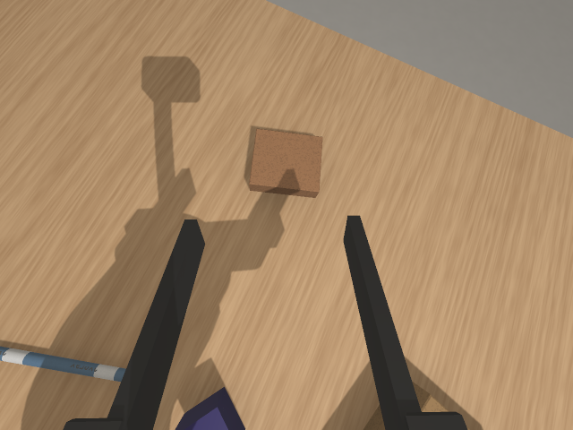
Tell me if the tool tip is pointed at the box seen at (286,163) with no more than 1.6 inches of miss.
Yes.

Robot, how far are your fingertips from point (24,171)?
Approx. 9.9 inches.

Left or right of the claw is the pen seen at (61,364)?
Left.

Distance the end effector must still advance to draw even with the box seen at (286,163)?
Approx. 4.1 inches.

Is point (192,167) still farther away than 6.1 inches along the line the tool tip is pointing?
No.

